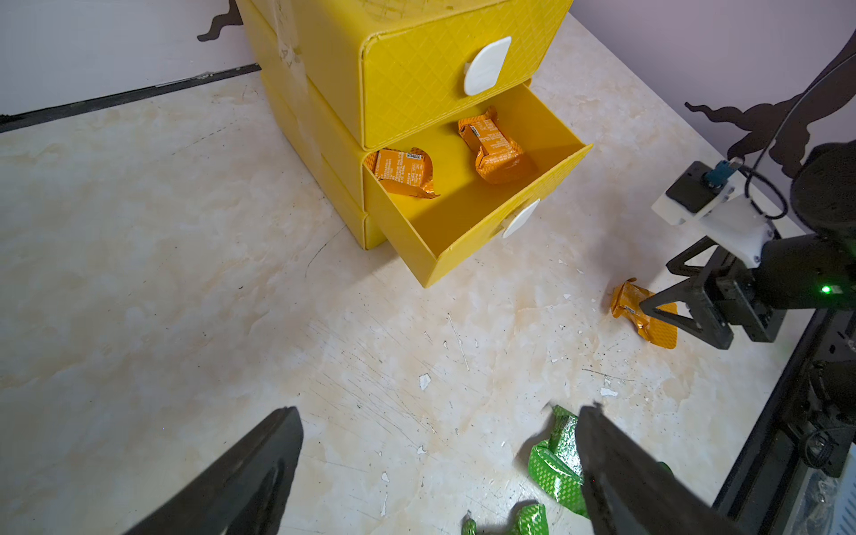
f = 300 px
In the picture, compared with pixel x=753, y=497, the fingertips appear higher.
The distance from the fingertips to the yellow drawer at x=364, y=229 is 21.9 cm.
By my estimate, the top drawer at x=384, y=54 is 15.2 cm from the camera.
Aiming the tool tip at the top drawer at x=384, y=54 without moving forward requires 2.4 cm to the left and 10.5 cm up.
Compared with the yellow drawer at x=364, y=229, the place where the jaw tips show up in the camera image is lower.
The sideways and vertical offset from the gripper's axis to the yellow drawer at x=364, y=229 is 6.5 cm to the left and 2.1 cm down.
